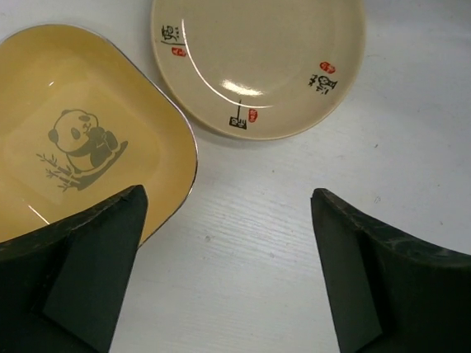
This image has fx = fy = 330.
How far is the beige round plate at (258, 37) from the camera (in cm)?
23.4
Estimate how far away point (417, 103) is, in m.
0.263
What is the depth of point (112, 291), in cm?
11.1
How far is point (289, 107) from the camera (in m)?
0.240
